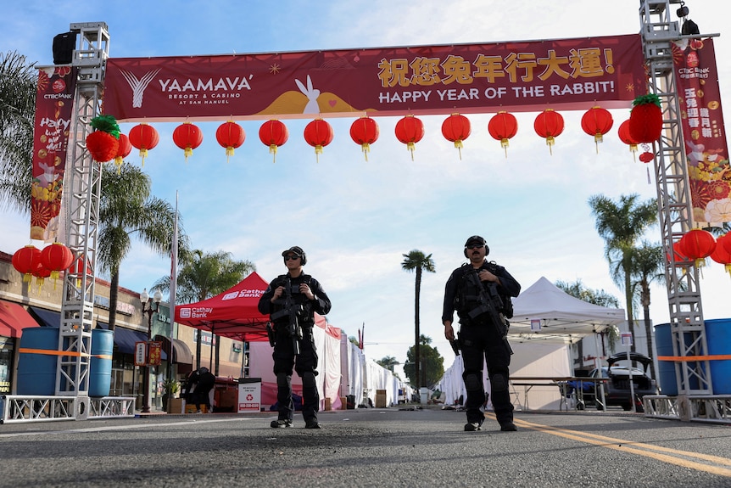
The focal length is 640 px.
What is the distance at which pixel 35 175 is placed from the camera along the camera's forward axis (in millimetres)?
11625

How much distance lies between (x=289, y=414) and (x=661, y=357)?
23.1ft

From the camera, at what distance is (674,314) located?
34.7 feet

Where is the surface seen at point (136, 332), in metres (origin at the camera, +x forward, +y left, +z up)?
(29.41, 10.51, -4.05)

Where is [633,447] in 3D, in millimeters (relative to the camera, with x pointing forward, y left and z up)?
(4078, -1706, -1298)

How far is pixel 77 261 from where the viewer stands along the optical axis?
11.7 metres

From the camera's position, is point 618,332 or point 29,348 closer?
point 29,348

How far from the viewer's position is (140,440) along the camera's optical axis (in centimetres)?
449

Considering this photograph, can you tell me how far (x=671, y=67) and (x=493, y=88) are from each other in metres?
3.17

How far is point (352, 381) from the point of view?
3050 centimetres

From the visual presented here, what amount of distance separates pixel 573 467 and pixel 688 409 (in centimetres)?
785

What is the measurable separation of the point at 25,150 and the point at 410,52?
42.6ft

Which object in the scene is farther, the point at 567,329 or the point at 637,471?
the point at 567,329

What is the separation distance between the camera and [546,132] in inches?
466

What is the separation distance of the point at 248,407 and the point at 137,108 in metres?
8.59

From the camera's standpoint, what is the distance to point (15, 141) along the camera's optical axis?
62.1ft

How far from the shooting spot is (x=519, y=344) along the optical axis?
2038cm

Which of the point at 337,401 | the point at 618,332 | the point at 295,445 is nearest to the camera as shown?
the point at 295,445

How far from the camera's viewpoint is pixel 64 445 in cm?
404

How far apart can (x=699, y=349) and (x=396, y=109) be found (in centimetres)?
658

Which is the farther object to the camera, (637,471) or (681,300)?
(681,300)

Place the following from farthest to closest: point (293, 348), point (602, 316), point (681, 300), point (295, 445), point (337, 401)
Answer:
point (337, 401), point (602, 316), point (681, 300), point (293, 348), point (295, 445)

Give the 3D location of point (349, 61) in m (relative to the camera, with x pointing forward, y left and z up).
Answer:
(12.33, 0.30, 3.51)
